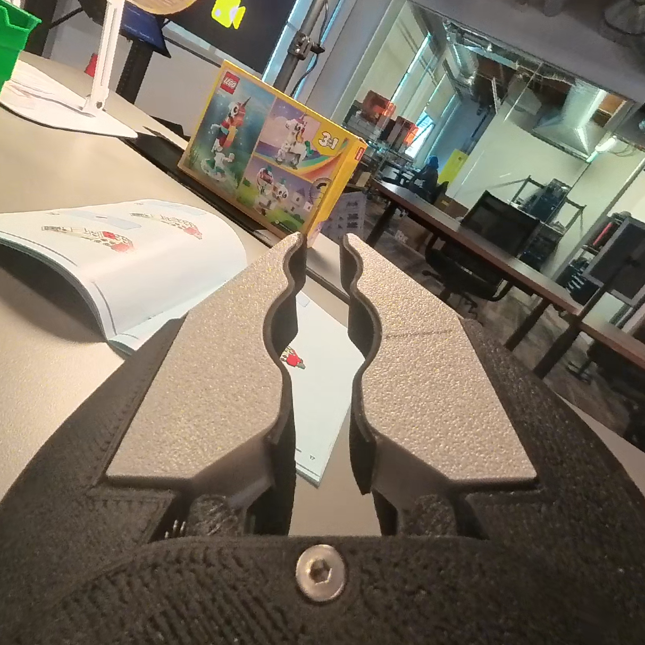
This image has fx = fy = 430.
farther from viewpoint the yellow set box at (273, 158) vs the open instruction booklet at (124, 252): the yellow set box
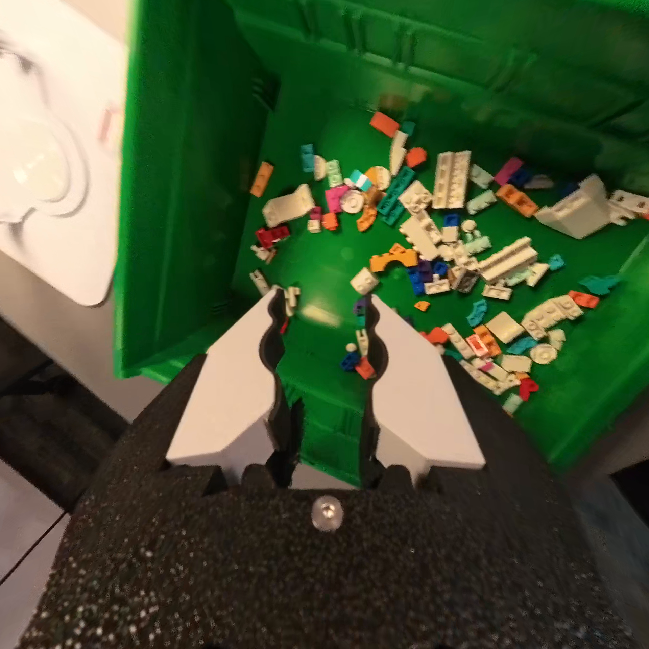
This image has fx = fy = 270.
farther from viewpoint the surface at (75, 449) vs the green bin at (182, 175): the surface at (75, 449)
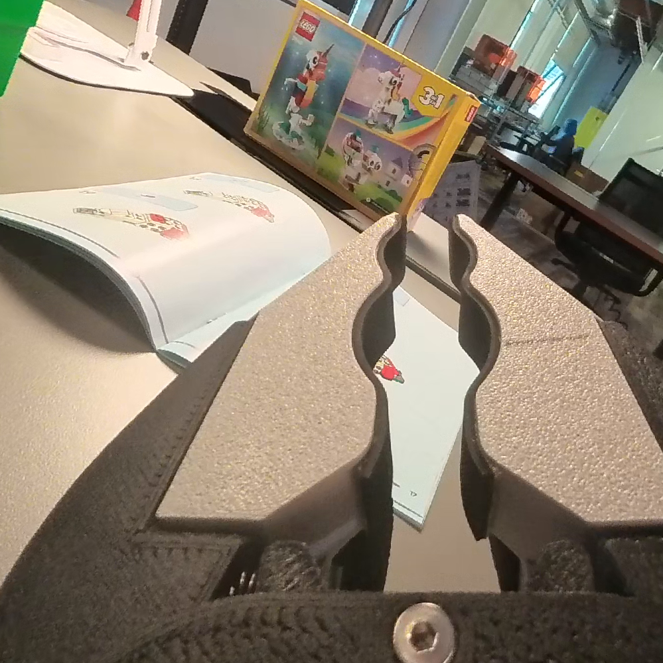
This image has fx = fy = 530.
farther from viewpoint the yellow lego box at (364, 113) vs the surface at (318, 448): the yellow lego box at (364, 113)
